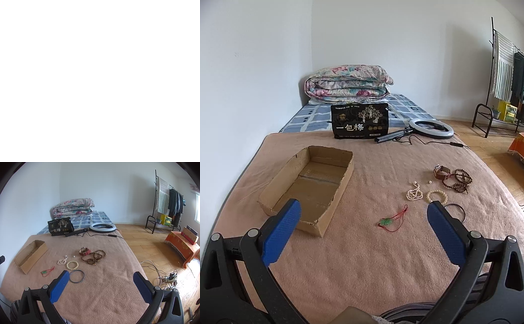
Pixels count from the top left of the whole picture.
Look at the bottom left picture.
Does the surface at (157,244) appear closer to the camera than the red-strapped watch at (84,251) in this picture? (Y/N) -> N
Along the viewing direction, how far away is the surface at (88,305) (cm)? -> 21.1 centimeters
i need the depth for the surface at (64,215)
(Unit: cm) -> 113.5 centimeters
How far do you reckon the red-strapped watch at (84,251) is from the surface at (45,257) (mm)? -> 268 millimeters
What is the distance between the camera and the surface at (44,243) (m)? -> 0.408 meters
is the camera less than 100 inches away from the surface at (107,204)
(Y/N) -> Y
